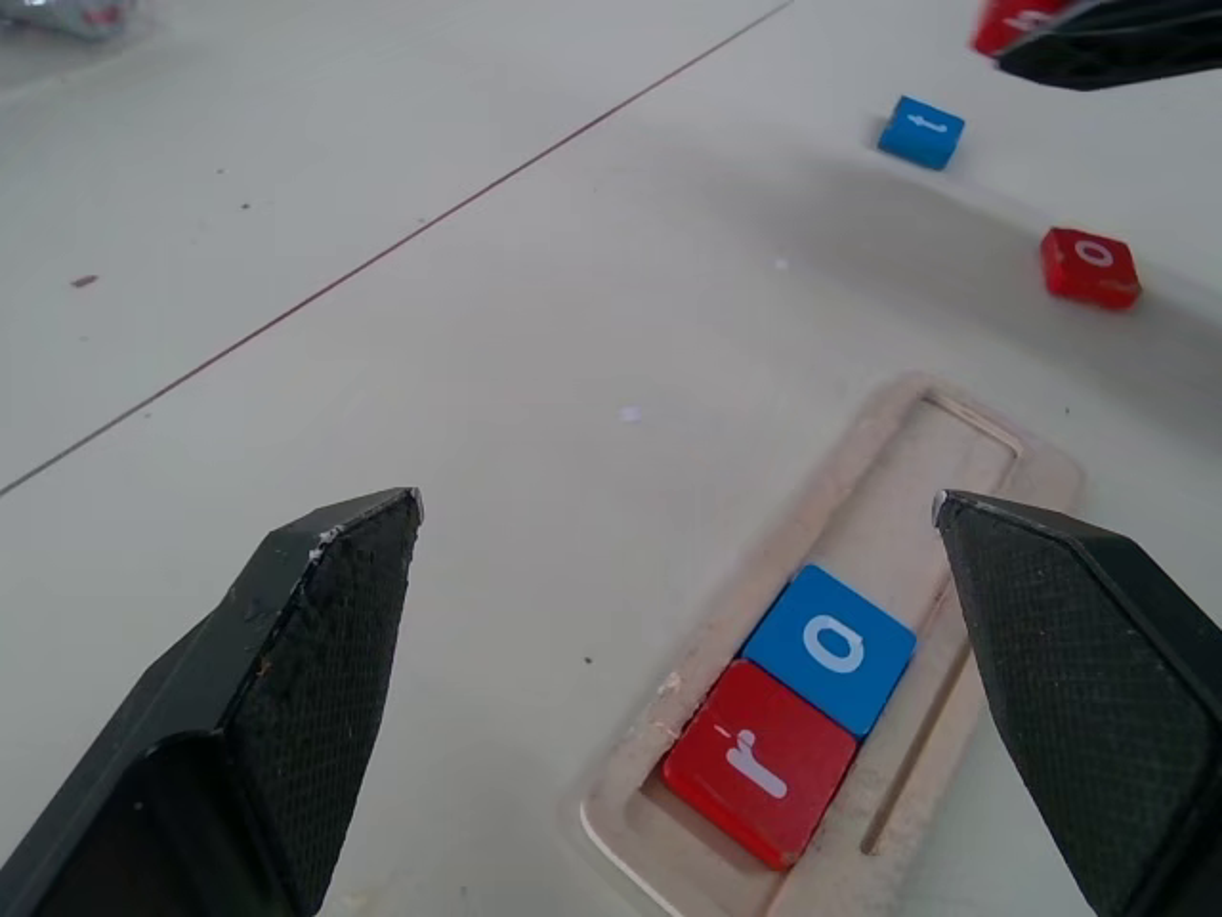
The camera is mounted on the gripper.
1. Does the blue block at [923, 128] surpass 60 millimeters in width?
no
